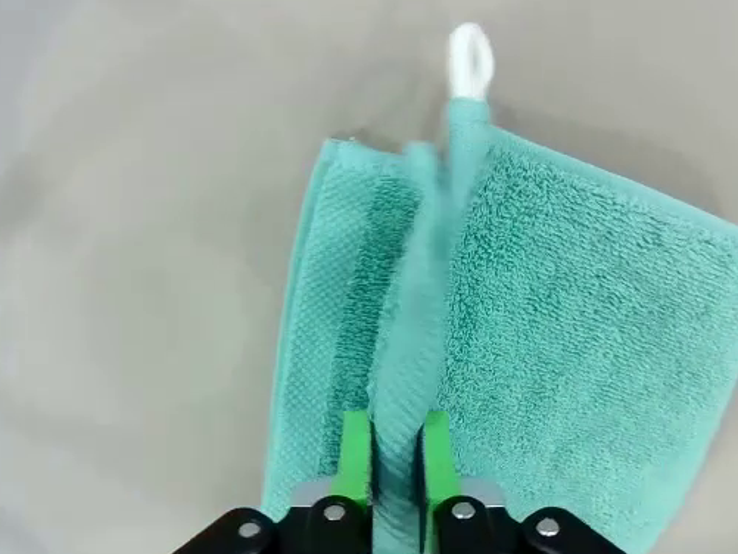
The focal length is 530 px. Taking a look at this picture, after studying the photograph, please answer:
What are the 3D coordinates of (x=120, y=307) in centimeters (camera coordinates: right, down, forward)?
(-10.2, 1.1, 20.2)

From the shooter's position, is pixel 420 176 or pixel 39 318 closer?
pixel 420 176

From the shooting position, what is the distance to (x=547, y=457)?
19.6 centimetres

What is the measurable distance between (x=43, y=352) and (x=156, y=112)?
12.0 centimetres

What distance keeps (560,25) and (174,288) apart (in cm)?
17.6

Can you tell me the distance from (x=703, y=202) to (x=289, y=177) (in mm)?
162

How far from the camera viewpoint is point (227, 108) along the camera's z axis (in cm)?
18.3

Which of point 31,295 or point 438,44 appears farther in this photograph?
point 31,295

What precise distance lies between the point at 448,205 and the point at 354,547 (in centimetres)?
11.0

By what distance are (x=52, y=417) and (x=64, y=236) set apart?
0.294 ft

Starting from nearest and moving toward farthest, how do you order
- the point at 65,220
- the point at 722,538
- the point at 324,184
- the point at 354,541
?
the point at 354,541 → the point at 324,184 → the point at 65,220 → the point at 722,538

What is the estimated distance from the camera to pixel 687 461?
0.200 meters

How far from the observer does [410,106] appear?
0.181 m

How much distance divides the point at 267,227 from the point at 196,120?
48 mm

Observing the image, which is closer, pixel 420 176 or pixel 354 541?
pixel 354 541

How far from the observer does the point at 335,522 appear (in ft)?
0.332

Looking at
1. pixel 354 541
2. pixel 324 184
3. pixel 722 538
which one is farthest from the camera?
pixel 722 538

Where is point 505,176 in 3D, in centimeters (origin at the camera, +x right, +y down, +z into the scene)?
(4.5, -3.4, 17.1)

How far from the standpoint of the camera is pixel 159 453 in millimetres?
218

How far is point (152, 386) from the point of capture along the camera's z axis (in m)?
0.210

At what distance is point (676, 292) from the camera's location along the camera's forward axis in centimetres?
17.9

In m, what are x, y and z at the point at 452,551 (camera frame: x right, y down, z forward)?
(0.016, 0.052, 0.092)

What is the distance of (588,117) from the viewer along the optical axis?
0.586ft
